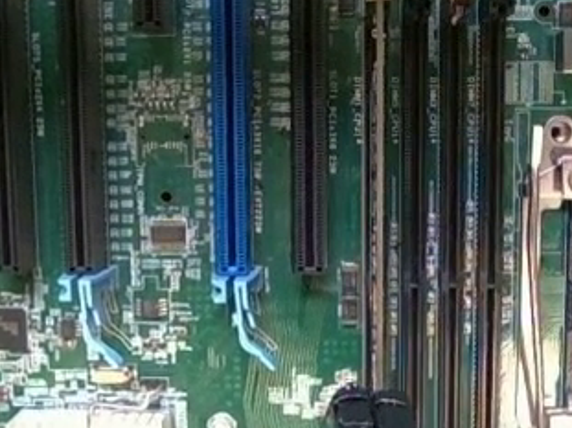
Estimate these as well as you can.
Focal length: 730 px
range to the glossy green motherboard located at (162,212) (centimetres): 20.2
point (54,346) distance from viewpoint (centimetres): 20.8
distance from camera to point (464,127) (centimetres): 19.1
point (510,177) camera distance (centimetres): 19.3
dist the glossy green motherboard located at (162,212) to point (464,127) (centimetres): 8.5
